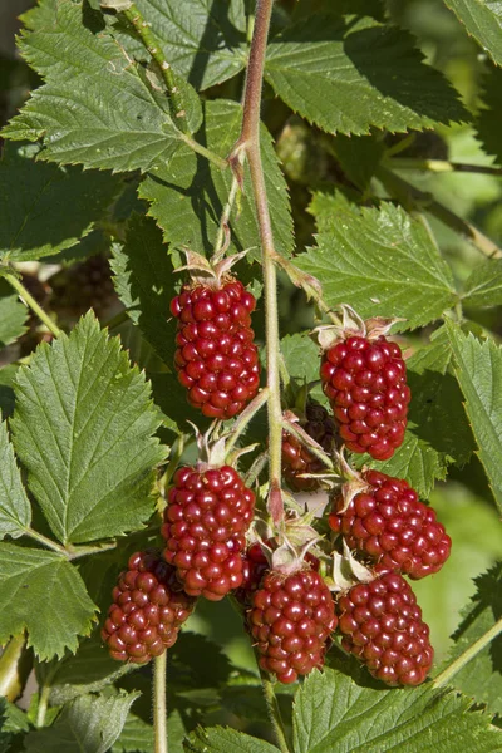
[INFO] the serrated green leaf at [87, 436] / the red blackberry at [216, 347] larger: The serrated green leaf.
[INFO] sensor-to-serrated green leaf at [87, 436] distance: 15 inches.
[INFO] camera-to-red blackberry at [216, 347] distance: 13 inches.
